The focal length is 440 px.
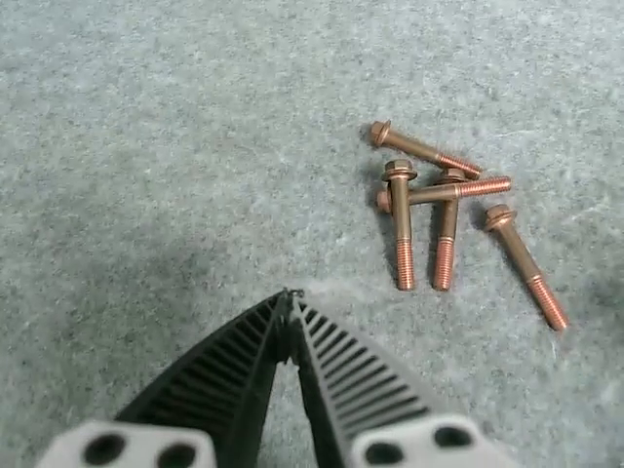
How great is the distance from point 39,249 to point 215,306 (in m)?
0.12

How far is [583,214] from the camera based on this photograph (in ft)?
0.88

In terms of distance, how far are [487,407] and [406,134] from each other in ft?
0.57

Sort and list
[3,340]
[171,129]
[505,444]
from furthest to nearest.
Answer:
1. [171,129]
2. [3,340]
3. [505,444]

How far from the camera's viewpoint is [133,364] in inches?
9.19

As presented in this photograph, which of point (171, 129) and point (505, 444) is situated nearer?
point (505, 444)

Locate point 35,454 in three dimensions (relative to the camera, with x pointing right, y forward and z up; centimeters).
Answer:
(-13.6, 21.5, -10.9)

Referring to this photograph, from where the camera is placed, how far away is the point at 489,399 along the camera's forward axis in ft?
0.72

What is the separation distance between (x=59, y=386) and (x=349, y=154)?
214 mm

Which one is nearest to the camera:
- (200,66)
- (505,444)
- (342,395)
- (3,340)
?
(342,395)

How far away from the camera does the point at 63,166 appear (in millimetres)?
298

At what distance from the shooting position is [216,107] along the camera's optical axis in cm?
31.8

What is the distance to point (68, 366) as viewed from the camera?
0.769 feet

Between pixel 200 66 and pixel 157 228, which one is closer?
pixel 157 228

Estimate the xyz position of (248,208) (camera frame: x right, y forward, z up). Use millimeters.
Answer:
(-40, 276, 16)

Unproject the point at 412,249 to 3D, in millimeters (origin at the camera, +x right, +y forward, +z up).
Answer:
(60, 260, -9)

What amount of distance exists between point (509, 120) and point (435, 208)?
0.09m

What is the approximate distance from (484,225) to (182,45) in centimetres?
26.7

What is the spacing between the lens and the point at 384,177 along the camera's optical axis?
0.26 m

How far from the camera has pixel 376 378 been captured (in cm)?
9.2

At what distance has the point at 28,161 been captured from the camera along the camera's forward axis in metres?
0.30

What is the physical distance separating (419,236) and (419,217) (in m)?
0.01

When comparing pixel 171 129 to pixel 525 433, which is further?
pixel 171 129
